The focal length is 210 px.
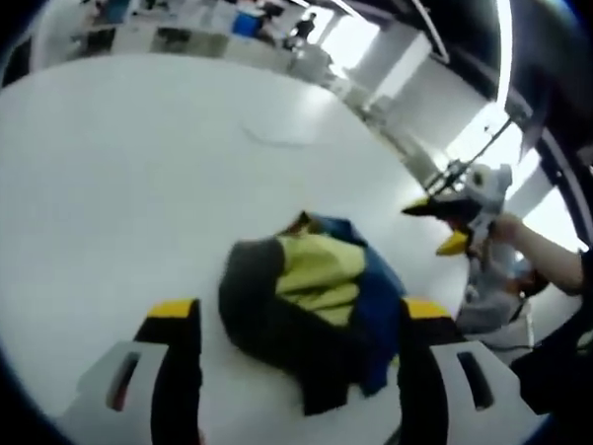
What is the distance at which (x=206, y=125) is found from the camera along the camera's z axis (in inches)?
13.79

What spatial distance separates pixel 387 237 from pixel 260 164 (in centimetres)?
30.1

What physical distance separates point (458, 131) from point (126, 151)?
4.971 m

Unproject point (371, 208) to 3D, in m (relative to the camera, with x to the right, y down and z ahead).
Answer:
(0.173, -0.031, 0.464)

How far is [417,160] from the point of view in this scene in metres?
2.053

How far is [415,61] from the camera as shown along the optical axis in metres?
2.845

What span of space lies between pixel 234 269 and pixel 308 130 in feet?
1.591

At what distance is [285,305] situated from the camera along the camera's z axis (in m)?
0.198

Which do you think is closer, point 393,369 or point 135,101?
point 393,369

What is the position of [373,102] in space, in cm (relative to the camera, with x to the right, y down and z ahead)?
(149.3, -231.2, 338.3)

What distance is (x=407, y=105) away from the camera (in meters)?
3.679

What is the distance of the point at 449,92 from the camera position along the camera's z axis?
9.598ft

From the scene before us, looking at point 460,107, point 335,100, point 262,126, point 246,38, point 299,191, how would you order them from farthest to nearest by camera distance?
point 460,107, point 246,38, point 335,100, point 262,126, point 299,191

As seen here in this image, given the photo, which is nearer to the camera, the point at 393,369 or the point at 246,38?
the point at 393,369

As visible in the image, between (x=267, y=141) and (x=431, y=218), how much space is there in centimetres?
62.8

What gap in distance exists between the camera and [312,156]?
0.468m

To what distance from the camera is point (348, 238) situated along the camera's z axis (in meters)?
0.324

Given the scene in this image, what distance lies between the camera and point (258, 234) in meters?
0.274

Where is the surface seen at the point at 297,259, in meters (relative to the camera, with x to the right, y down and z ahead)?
(0.001, 0.039, 0.224)

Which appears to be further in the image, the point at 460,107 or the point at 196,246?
the point at 460,107

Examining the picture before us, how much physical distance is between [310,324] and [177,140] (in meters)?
0.335

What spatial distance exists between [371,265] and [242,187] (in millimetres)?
217

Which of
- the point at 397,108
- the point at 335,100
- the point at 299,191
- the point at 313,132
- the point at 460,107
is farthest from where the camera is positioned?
the point at 397,108
